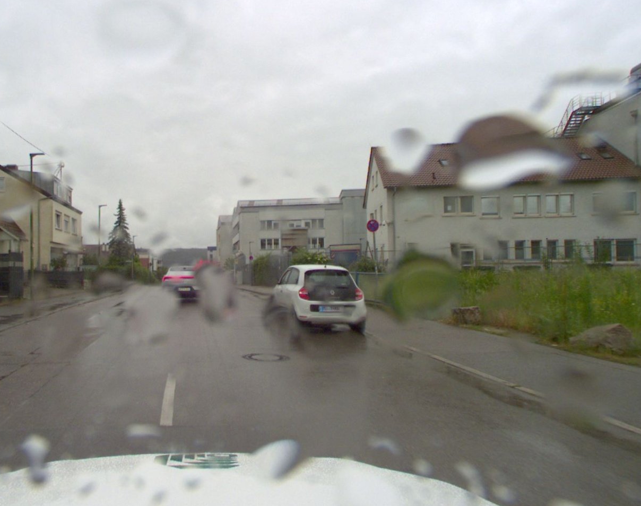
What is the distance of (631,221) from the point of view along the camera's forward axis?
39918 mm

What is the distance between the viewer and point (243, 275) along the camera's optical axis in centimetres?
5868

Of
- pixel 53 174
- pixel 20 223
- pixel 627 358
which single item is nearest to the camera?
pixel 627 358

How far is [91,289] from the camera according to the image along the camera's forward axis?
105 feet

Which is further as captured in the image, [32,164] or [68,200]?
[68,200]

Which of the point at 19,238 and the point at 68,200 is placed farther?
the point at 68,200

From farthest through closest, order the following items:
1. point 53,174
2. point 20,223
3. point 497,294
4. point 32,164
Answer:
point 53,174, point 20,223, point 32,164, point 497,294

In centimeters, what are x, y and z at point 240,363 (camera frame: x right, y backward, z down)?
(-125, -761, 163)

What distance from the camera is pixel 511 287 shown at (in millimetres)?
18080

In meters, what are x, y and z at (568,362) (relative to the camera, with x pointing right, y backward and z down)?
(3.41, -8.72, 1.59)

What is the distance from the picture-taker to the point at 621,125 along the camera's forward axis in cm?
4309

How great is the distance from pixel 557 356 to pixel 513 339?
1.58 m

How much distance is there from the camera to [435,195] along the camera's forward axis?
129ft

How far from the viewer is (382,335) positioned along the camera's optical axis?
11.7 metres

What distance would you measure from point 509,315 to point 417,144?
34.0m

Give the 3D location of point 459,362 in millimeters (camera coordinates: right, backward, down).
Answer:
(1964, -8709, 1665)

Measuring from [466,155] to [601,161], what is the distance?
822 cm

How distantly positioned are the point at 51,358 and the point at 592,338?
8983mm

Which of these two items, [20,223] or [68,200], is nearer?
[20,223]

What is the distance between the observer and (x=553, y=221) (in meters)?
39.7

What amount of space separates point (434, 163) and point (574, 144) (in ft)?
33.6

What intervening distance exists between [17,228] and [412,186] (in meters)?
28.8

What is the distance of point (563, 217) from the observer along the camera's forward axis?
39.8 m
